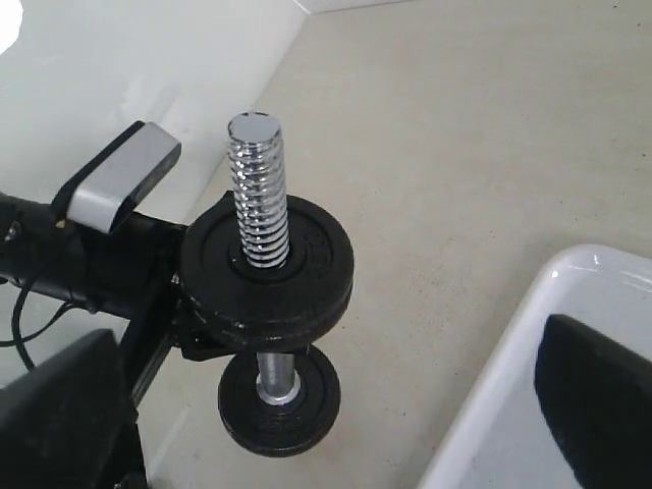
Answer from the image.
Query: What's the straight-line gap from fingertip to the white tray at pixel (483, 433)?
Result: 25.6 centimetres
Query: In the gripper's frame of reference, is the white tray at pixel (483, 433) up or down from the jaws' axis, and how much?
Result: 17.1 centimetres down
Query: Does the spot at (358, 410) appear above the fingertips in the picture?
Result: no
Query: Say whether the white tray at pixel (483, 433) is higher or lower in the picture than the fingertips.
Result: lower
